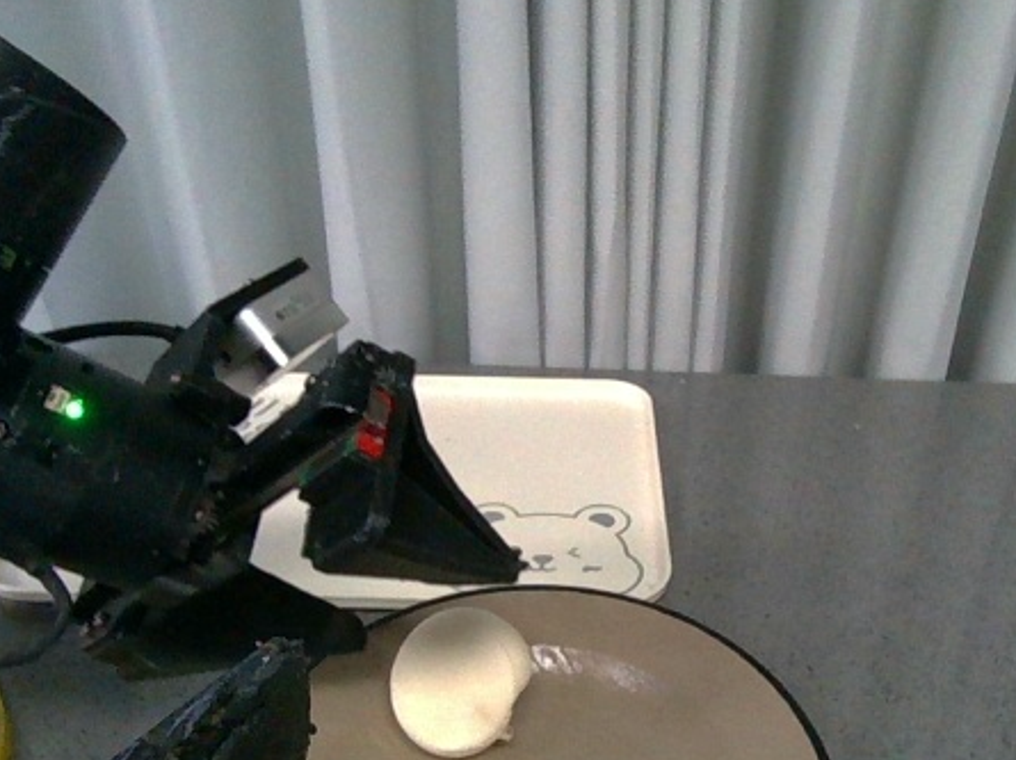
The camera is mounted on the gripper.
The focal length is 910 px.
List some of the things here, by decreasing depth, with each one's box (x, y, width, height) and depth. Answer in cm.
white bear tray: [251, 374, 420, 235], 59.9 cm
white round object: [390, 607, 142, 151], 36.4 cm

